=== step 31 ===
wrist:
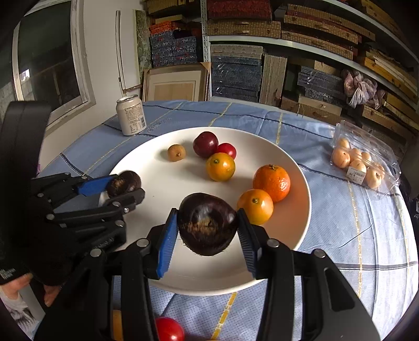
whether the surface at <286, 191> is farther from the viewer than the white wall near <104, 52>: no
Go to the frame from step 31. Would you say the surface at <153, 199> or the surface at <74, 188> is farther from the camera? the surface at <153, 199>
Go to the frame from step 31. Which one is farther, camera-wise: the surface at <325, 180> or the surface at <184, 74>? the surface at <184, 74>
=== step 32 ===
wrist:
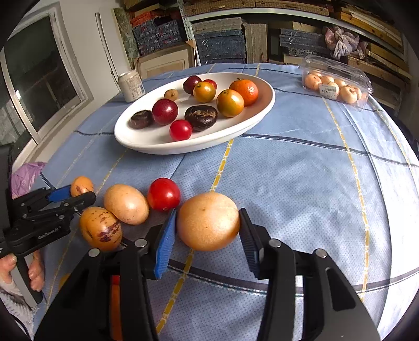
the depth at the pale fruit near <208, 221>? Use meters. approx. 0.100 m
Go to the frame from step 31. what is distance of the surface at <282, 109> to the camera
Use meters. approx. 1.038 m
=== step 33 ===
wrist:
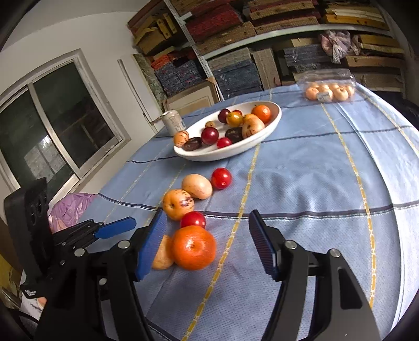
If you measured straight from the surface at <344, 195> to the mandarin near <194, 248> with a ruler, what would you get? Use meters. approx. 0.177 m
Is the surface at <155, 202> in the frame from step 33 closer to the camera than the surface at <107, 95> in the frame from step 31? yes
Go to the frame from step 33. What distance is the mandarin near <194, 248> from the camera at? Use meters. approx. 0.141 m
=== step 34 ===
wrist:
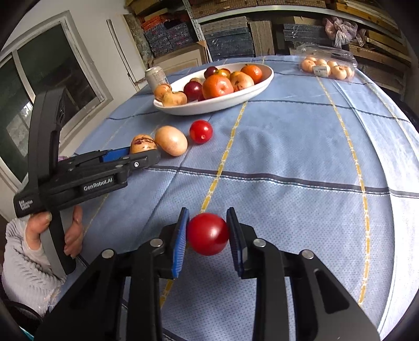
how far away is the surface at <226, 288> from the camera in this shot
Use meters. approx. 0.097 m
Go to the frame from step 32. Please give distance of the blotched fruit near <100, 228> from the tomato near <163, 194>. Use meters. approx. 0.064 m
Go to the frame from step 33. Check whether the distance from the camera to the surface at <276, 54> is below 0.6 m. no
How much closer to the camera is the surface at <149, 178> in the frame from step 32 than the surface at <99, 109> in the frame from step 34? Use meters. 0.919 m
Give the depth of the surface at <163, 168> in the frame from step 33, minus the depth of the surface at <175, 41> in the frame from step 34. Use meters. -0.775 m
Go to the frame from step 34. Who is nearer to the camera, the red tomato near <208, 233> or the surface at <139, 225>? the red tomato near <208, 233>
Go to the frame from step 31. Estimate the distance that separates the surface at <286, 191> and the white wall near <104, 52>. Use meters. approx. 1.522 m
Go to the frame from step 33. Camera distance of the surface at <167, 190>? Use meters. approx. 0.308 m
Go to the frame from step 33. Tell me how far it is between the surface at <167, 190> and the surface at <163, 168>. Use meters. approx. 0.105 m
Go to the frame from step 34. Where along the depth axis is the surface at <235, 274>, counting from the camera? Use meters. approx. 0.102 m
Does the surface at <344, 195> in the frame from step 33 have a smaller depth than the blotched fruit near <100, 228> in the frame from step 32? no
